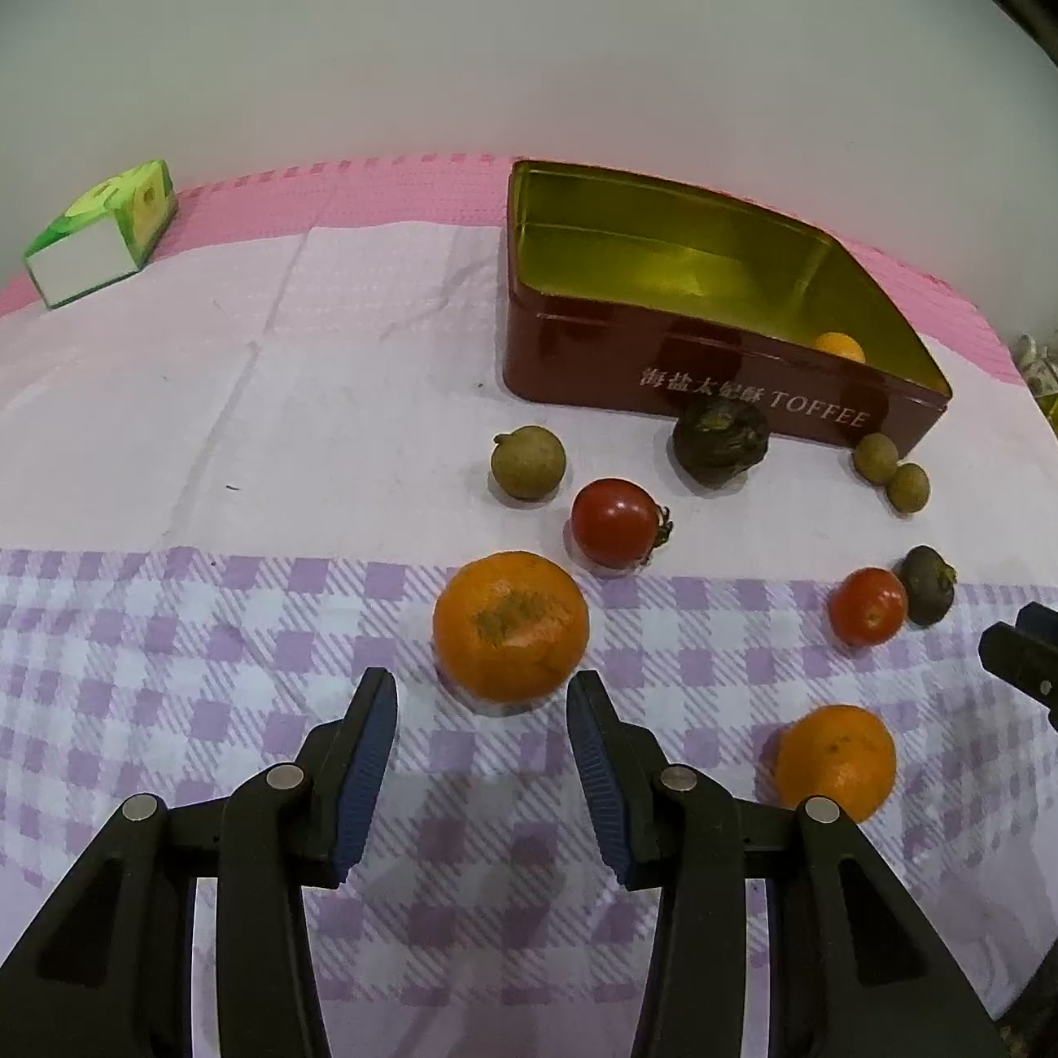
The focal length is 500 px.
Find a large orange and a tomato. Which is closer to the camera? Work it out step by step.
Large orange: at (511, 625), depth ≈ 12.2 cm
Tomato: at (617, 522), depth ≈ 14.8 cm
Depths: 12.2 < 14.8
Closer: large orange
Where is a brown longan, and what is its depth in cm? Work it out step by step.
Pixel: (527, 463)
Edges: (528, 425), (528, 503)
Apparent size = 503 − 425 = 78 px
Physical size ≈ 2.6 cm
Depth = focal length × physical size / apparent size = 500 × 2.6 / 78 = 16.7 cm
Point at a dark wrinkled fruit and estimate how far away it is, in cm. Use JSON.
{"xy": [721, 436], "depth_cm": 16.6}
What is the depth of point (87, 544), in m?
0.162
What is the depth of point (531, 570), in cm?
13.0
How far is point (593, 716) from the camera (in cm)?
9.8
